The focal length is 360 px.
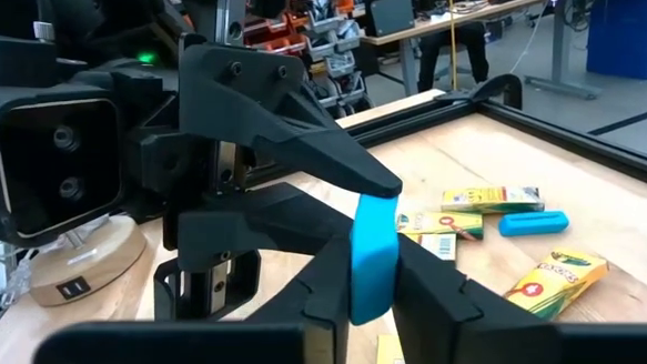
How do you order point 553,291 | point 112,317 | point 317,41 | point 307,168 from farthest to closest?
point 317,41, point 112,317, point 553,291, point 307,168

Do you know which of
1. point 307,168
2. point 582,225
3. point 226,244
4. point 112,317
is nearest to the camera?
point 307,168

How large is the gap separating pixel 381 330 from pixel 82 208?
23.1 centimetres

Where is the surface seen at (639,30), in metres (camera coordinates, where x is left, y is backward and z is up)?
(-2.151, -2.377, 1.031)

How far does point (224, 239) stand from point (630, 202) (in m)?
0.39

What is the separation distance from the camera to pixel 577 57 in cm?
309.7

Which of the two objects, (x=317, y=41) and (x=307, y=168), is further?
(x=317, y=41)

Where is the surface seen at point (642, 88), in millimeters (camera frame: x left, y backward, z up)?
(-2176, -2381, 642)

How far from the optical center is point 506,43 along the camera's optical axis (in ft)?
12.84

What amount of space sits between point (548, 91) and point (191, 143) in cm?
323.8

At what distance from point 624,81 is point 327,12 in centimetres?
225.3

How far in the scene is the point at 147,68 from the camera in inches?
6.44

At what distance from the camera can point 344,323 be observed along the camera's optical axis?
0.07 meters

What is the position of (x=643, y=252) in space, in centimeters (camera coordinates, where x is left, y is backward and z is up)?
(-25.9, -28.1, -5.7)

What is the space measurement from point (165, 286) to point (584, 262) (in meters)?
0.29

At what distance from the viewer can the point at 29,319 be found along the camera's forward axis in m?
0.42

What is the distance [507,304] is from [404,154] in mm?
488

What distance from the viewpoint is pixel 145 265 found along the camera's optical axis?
17.78 inches

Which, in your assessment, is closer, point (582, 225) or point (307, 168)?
point (307, 168)

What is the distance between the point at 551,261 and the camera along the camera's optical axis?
0.907 feet

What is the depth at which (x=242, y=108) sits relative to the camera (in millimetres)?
124

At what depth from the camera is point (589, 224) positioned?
322 mm
